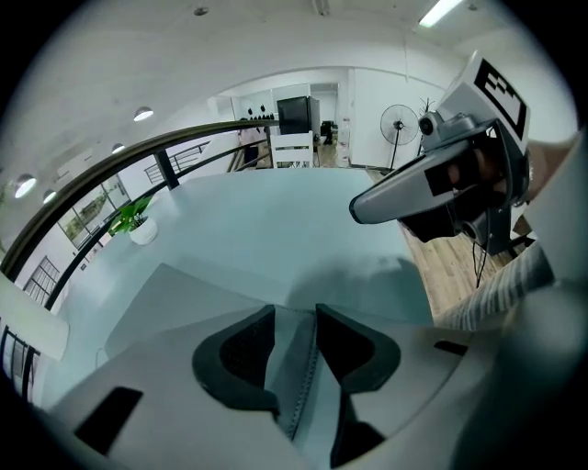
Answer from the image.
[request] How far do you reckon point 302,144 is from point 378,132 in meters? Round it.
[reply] Roughly 2.43 m.
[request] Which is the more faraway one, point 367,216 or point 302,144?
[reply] My answer is point 302,144.
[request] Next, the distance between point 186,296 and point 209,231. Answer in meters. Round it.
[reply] 0.13 m
